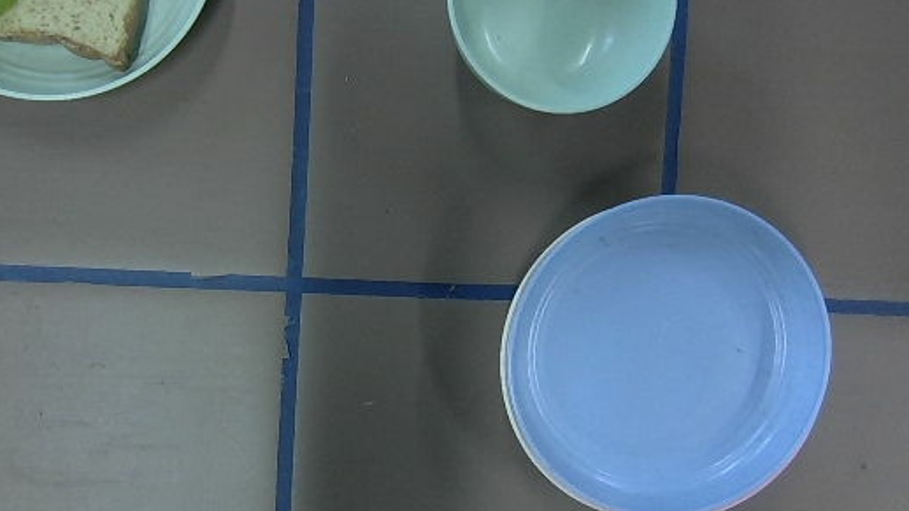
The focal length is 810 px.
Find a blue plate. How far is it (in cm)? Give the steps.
Pixel: (667, 332)
Endpoints: (503, 372), (830, 344)
Apparent size = √((830 − 503)² + (372 − 344)²) = 328 px
Real size ≈ 20.9 cm
Depth = focal length × real size / apparent size = 810 × 20.9 / 328 = 51.6 cm
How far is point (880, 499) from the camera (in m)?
0.563
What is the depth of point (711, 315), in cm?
53.3
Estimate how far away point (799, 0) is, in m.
0.542
